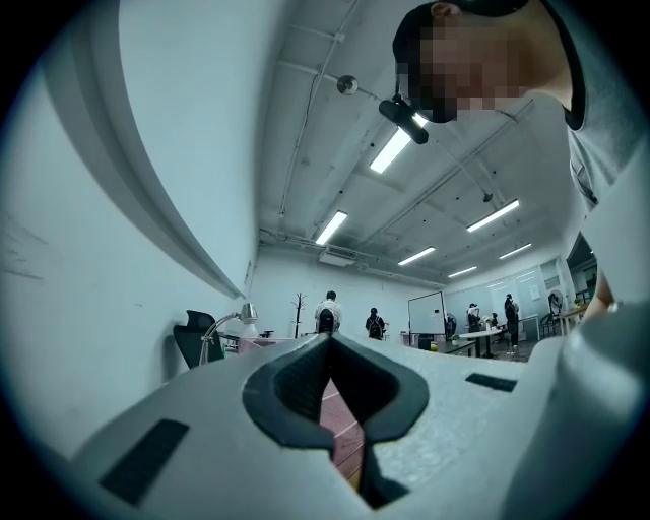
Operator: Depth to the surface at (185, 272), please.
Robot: Somewhere near 1.003 metres.
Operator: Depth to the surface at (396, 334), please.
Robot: Somewhere near 4.959 metres.
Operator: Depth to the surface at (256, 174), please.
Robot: Somewhere near 2.003 metres.
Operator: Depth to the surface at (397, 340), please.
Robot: Somewhere near 4.883 metres.
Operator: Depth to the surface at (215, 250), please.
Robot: Somewhere near 1.272 metres.
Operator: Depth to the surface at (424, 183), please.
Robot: Somewhere near 2.486 metres.
